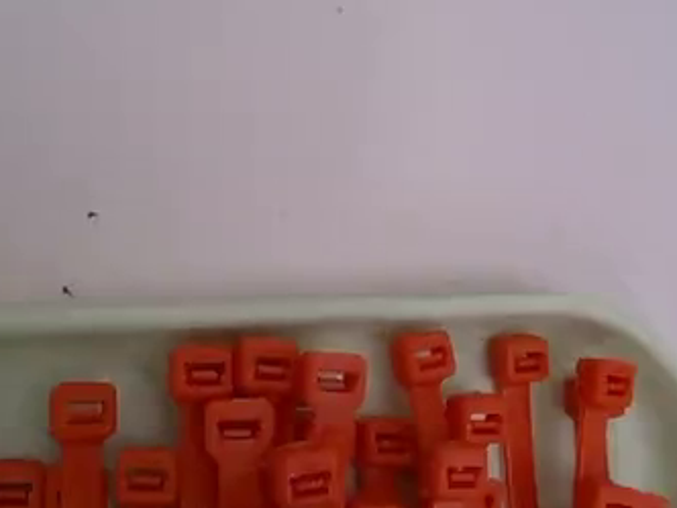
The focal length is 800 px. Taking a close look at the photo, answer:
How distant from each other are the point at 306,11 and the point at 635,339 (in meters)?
0.083

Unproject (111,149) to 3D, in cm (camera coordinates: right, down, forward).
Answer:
(-3.8, -1.7, 13.2)

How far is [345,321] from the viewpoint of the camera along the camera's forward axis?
5.06 inches

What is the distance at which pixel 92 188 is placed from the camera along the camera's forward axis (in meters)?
0.129

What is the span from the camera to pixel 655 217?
0.169 m

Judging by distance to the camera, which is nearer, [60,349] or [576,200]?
[60,349]

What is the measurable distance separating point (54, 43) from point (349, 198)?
0.184ft

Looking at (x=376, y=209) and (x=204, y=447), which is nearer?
(x=204, y=447)

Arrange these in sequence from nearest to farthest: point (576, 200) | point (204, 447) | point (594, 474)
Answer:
1. point (204, 447)
2. point (594, 474)
3. point (576, 200)

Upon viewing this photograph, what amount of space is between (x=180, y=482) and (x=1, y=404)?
2.9cm

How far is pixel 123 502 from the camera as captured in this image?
110 millimetres

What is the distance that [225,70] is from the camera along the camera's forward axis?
14.1 centimetres

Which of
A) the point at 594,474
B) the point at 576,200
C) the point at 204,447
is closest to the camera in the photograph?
the point at 204,447

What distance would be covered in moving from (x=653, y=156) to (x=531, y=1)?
4.0 cm

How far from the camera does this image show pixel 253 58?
0.472ft

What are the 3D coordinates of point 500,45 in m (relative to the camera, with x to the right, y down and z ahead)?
(0.031, -0.040, 0.163)

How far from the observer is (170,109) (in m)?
0.136

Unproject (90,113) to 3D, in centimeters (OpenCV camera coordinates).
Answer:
(-4.1, -2.3, 13.1)

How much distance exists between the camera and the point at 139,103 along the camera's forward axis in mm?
135

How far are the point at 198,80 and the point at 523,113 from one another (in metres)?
0.064

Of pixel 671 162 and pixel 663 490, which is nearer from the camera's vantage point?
pixel 663 490

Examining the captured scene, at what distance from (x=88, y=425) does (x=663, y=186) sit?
0.124 meters

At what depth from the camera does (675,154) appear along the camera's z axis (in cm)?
17.4
